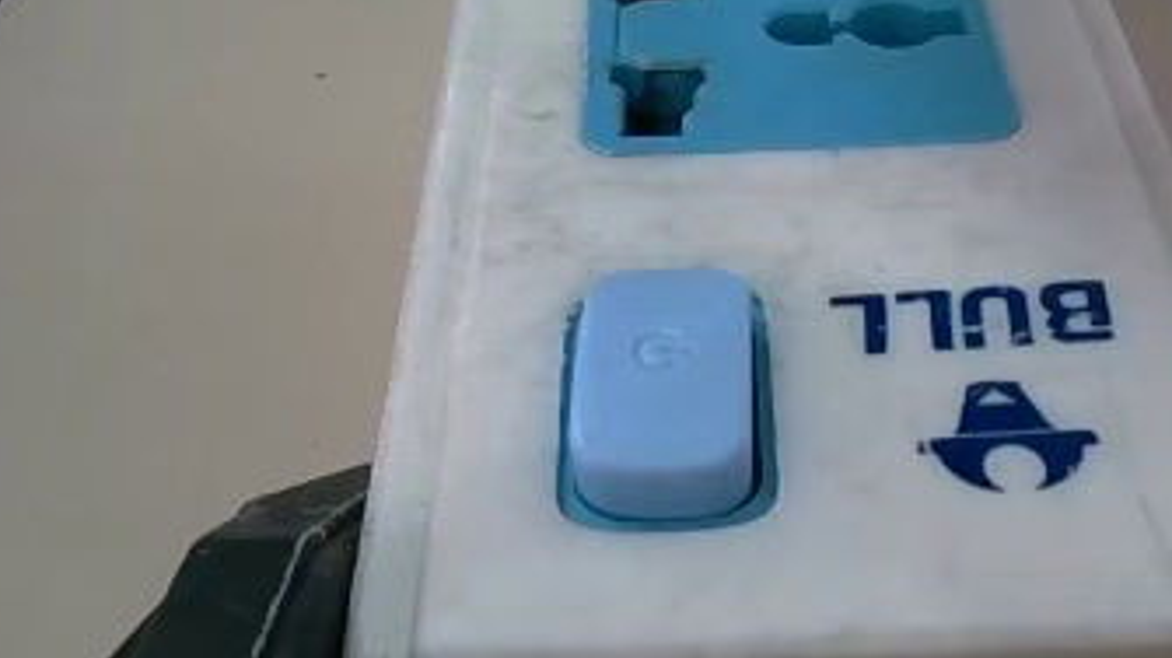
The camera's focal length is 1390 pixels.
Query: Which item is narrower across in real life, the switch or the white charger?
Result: the switch
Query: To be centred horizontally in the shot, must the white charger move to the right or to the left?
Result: left
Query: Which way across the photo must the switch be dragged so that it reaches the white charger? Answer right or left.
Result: right
